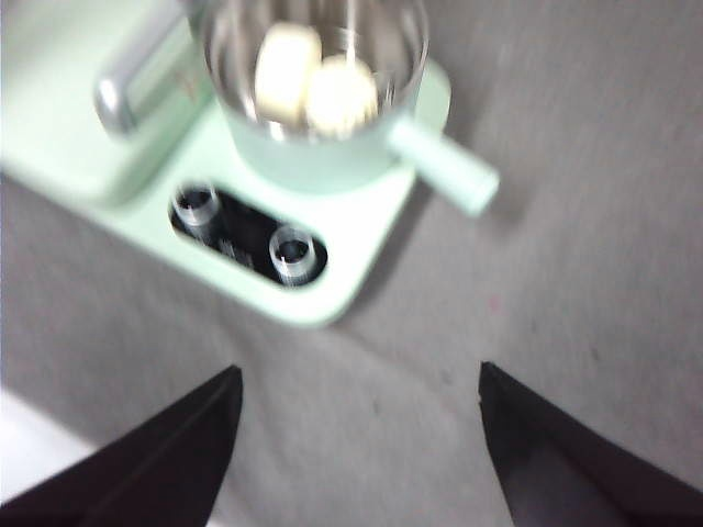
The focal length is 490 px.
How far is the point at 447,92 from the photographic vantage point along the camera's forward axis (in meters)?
0.440

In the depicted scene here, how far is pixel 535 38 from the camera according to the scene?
21.20 inches

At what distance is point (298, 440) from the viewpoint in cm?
38.7

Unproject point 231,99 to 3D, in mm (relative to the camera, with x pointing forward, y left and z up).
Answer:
(337, 88, 111)

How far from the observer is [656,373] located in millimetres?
408

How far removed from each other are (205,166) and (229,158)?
0.065 feet

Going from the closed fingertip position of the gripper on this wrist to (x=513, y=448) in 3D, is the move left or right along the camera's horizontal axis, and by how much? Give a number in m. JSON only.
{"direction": "right", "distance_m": 0.030}

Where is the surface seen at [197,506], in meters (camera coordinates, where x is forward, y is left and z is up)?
(0.097, 0.032, -0.048)

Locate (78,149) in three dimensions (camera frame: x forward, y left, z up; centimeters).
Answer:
(37.9, 21.5, 8.5)

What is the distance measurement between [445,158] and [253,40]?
0.166 metres

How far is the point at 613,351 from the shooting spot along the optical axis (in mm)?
415

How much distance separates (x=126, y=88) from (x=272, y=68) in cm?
10.8

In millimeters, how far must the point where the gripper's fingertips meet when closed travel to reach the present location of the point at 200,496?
44

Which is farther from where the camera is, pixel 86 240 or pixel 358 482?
pixel 86 240

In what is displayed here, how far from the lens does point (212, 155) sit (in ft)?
1.371

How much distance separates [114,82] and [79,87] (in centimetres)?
6.3

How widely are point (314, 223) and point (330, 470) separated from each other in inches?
7.54

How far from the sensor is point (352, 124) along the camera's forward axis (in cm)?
35.7

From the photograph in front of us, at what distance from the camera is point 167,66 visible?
389 mm

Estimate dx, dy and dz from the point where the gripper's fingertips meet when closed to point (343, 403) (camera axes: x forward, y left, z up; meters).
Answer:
(0.275, 0.015, -0.084)

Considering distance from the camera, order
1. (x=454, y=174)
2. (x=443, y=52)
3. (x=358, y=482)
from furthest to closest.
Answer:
(x=443, y=52), (x=358, y=482), (x=454, y=174)

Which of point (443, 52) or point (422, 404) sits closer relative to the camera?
point (422, 404)

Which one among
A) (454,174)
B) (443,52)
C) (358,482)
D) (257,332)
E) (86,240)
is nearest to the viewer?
(454,174)

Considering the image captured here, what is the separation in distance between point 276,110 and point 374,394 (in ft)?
0.771

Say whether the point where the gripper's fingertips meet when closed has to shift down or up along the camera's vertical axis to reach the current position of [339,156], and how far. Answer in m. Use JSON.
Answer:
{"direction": "up", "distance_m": 0.104}

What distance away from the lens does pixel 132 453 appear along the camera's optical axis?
8.1 cm

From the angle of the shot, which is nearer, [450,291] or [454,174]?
[454,174]
